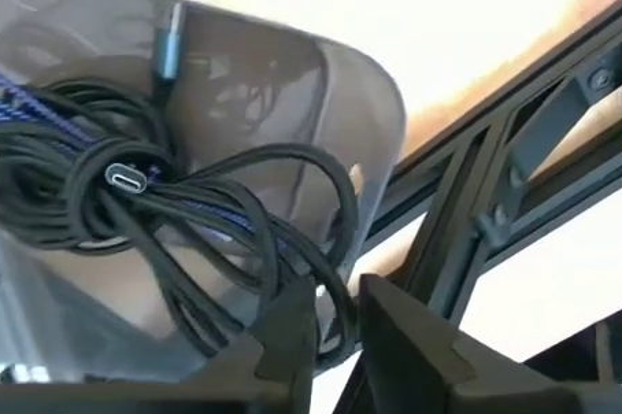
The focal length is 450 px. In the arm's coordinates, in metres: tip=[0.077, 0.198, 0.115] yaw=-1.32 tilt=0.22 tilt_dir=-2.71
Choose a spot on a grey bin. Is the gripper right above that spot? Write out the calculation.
Grey bin: pixel (50, 33)
Spot straight below the gripper: (301, 116)
Gap right in the image ≈ -0.108 m
Gap up in the image ≈ 0.038 m
Image right, in the arm's axes = (cos(yaw), sin(yaw)) = (cos(-1.32), sin(-1.32)) = (0.248, -0.969)
Image up, in the arm's axes = (-sin(yaw), cos(yaw)) = (0.969, 0.248)
Move = gap right · image right + gap up · image up = -0.108 · (0.248, -0.969) + 0.038 · (0.969, 0.248) = (0.010, 0.114) m
Target = tip + move = (0.077, 0.198) + (0.010, 0.114) = (0.087, 0.312) m
Distance to move = √(0.010² + 0.114²) = 0.114 m
Lined up (within 0.02 m)? 0.114 ≥ 0.02, so no
